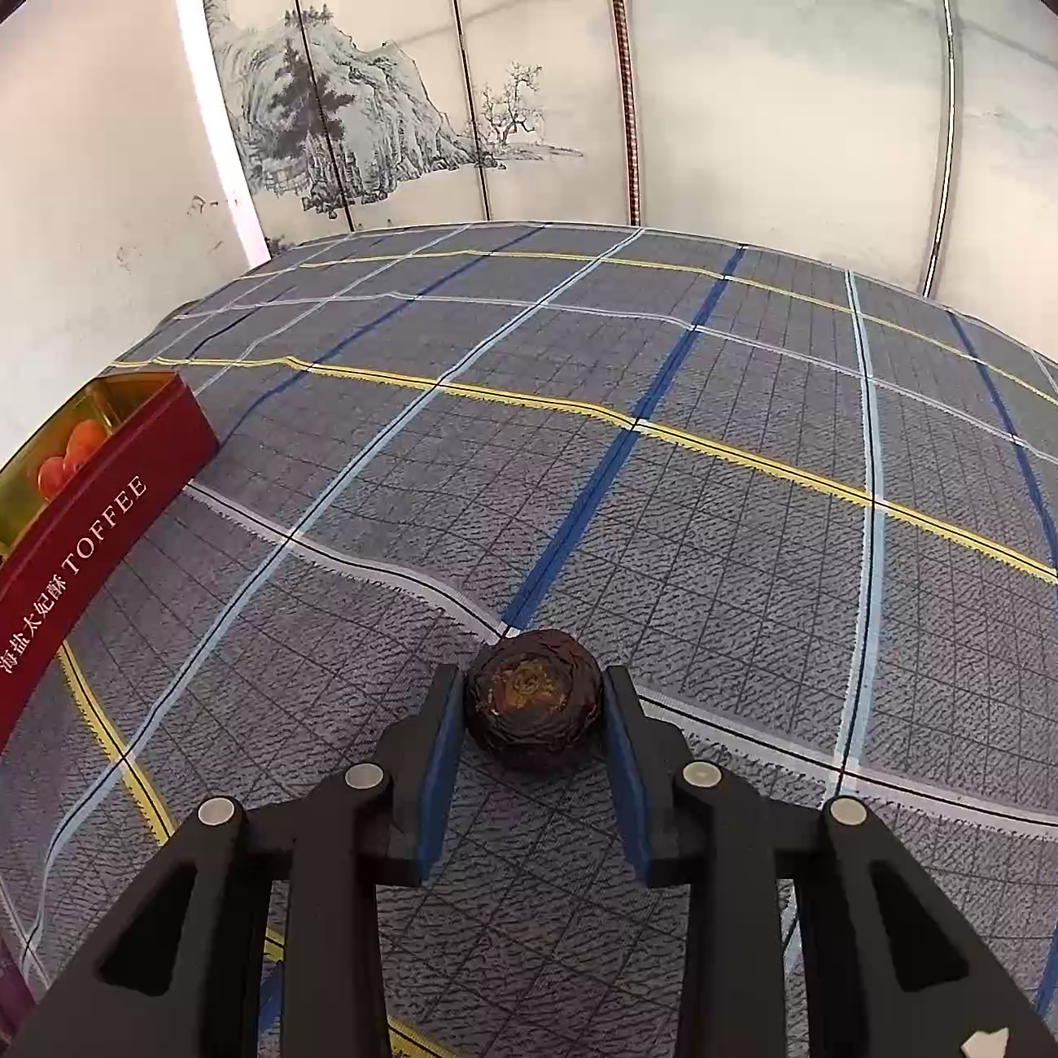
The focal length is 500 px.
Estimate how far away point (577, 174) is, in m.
0.72
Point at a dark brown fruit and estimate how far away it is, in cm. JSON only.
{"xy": [535, 684], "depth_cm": 10.9}
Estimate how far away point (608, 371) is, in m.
0.23
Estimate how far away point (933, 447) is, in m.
0.18
